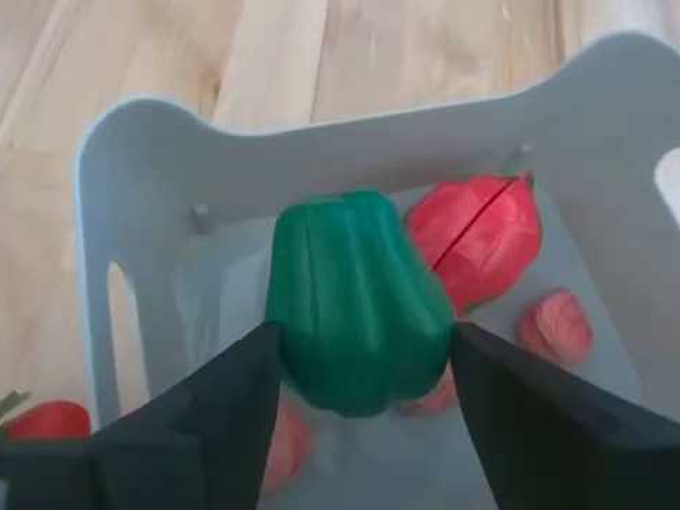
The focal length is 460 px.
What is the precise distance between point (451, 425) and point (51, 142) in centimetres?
21.3

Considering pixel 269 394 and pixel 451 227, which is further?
pixel 451 227

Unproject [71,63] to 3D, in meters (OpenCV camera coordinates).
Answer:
(-0.133, -0.095, 0.223)

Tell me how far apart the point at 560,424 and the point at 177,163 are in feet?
0.447

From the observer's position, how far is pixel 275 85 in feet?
0.761

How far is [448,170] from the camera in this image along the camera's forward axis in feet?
0.692

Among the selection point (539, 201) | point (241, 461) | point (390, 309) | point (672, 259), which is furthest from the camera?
point (539, 201)

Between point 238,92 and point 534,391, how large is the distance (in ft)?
0.666

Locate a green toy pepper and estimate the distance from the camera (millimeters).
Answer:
[354,296], 103 millimeters

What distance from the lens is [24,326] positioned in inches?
6.88

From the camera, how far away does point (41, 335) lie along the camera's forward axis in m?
0.175

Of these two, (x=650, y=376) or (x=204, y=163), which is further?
(x=650, y=376)

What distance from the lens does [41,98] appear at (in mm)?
213

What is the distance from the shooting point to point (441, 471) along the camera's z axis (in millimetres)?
174

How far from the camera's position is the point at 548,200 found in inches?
8.90

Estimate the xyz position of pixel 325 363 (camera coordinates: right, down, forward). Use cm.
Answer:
(-0.3, 2.4, 10.0)

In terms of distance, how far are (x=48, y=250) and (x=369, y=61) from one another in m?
0.179

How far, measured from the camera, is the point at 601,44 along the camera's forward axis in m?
0.172
